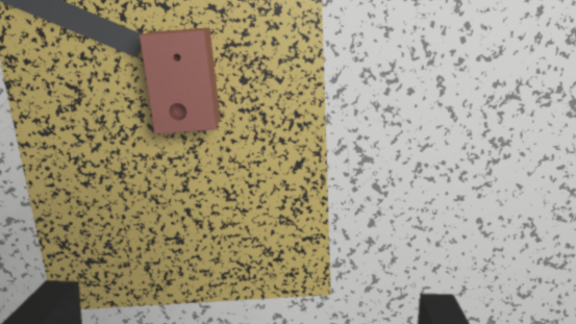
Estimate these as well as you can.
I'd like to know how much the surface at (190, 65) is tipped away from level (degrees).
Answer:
0
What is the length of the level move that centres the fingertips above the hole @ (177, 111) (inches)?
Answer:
3.2
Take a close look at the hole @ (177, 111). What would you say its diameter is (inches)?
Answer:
0.6
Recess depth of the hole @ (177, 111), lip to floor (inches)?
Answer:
0.6
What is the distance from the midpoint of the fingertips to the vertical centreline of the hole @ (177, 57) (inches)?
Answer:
3.0
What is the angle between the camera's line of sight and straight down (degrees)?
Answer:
18
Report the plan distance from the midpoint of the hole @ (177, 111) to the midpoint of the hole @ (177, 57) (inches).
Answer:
1.7
